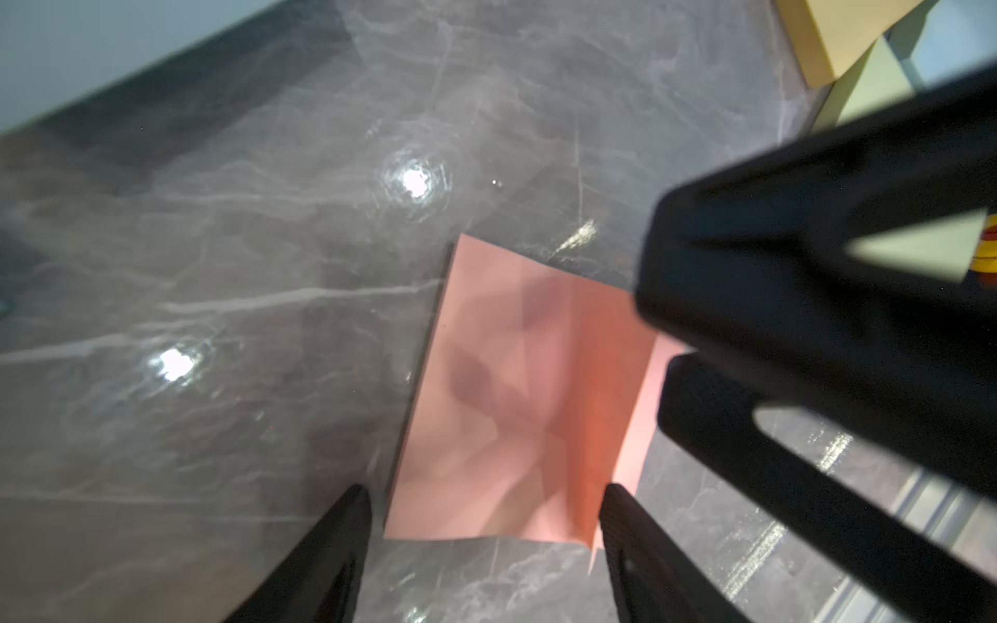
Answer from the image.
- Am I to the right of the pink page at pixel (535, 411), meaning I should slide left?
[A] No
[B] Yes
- A
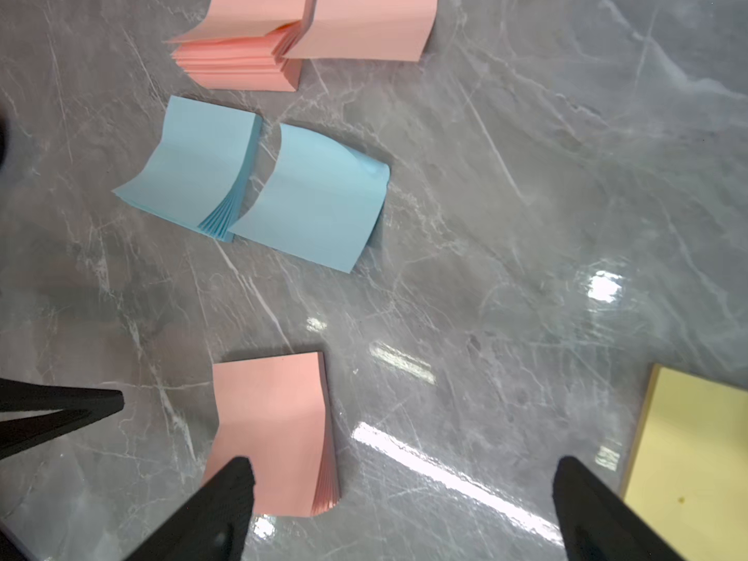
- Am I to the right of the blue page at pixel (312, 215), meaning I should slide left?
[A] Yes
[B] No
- A
